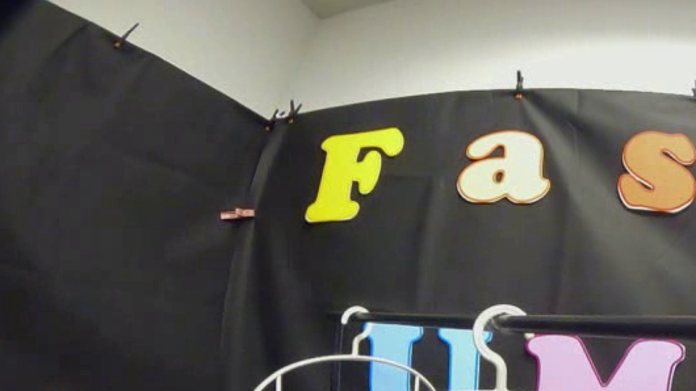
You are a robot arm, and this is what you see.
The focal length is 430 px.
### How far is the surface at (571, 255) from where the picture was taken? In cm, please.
83.8

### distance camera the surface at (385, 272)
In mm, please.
1052

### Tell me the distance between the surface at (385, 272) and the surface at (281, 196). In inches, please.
19.4

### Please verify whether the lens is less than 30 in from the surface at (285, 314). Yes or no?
no

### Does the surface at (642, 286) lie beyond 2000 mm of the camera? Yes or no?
no

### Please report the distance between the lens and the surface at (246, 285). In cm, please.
122.6

